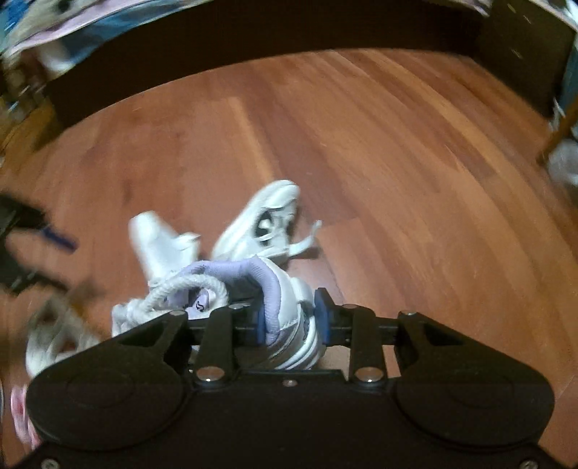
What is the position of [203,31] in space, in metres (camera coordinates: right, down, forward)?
(-0.259, -0.596, 0.596)

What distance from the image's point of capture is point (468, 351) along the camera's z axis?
0.06 m

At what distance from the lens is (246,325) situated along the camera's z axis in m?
0.08

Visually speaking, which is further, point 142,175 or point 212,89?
point 212,89

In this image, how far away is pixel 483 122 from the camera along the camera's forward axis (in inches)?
21.53

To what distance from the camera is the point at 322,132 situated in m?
0.49

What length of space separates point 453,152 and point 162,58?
2.714 feet

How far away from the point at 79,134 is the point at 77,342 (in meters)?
0.64

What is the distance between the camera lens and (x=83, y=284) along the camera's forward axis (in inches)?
13.04

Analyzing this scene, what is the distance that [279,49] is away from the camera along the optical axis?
0.73m

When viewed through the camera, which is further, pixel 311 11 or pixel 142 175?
pixel 311 11

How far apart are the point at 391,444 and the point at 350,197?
39.1cm

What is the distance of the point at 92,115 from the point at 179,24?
0.39 metres

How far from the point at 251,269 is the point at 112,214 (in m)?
0.40

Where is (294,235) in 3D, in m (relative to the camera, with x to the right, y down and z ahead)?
(0.004, 0.002, 0.370)

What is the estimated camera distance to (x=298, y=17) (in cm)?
64.2

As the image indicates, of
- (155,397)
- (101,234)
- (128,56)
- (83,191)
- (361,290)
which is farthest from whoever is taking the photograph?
(128,56)

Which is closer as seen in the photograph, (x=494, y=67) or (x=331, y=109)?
(x=331, y=109)

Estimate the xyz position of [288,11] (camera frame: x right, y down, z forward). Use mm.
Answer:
(-7, -687, 616)

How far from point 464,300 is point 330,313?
0.32m

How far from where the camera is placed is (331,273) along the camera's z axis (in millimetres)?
343

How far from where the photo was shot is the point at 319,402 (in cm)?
4.8

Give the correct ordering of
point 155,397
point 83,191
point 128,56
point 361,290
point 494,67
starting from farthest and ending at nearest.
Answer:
point 494,67
point 128,56
point 83,191
point 361,290
point 155,397
